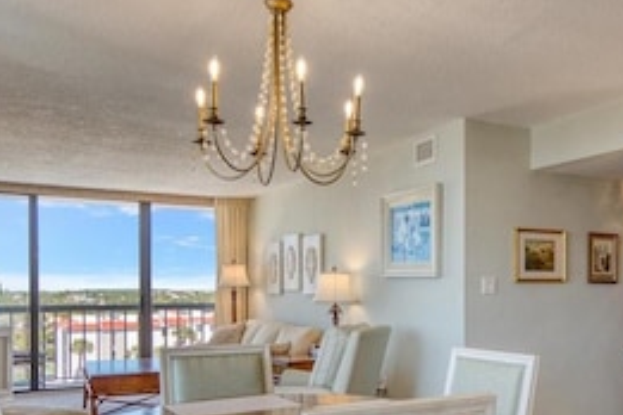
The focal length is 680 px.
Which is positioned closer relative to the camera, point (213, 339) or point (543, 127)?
point (543, 127)

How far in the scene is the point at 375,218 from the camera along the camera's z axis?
18.6 ft

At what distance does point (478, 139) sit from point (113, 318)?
539 centimetres

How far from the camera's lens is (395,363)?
517cm

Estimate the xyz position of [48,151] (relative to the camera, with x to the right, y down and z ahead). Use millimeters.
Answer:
(-2162, -432, 6070)

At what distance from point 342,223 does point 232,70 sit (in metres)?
2.74

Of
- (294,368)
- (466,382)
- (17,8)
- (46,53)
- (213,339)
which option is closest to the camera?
(466,382)

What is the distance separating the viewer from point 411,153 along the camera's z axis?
518 centimetres

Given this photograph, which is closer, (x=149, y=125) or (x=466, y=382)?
(x=466, y=382)

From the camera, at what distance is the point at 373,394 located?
4607 millimetres

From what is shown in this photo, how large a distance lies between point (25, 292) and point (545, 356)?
593 centimetres

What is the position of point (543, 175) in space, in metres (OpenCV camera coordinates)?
(1.72, -0.23, 4.86)

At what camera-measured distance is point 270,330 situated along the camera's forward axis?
6.84 m

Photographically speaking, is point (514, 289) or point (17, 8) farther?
point (514, 289)

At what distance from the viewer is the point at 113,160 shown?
641cm

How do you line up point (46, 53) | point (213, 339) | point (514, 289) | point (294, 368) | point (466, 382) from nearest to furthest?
point (466, 382), point (46, 53), point (514, 289), point (294, 368), point (213, 339)

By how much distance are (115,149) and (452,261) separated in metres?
2.99

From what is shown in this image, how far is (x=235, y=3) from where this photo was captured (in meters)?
2.88

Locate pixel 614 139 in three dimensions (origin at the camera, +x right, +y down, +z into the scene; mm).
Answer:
(1891, -415, 4072)

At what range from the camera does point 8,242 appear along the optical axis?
7.99m

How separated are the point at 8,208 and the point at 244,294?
2790mm

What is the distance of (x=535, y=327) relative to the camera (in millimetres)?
4638

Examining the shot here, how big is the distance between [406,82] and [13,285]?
5.87 m
